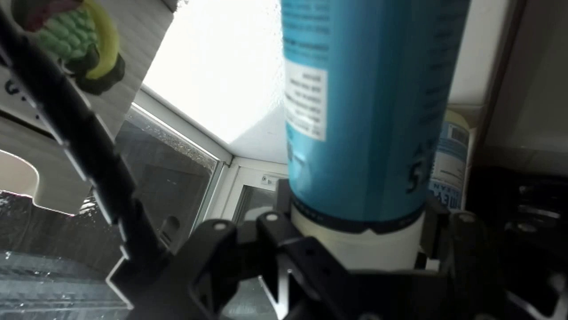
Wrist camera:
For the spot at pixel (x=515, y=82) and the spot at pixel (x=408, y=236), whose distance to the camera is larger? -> The spot at pixel (x=515, y=82)
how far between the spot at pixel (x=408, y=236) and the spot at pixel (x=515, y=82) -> Around 34.4 centimetres
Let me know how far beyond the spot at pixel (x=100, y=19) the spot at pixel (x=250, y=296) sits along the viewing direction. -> Around 37.6 centimetres
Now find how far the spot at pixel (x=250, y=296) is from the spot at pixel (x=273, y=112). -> Around 36.1 centimetres
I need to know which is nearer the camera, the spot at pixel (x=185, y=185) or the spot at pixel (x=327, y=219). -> The spot at pixel (x=327, y=219)
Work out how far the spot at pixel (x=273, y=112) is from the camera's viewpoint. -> Around 40.4 centimetres
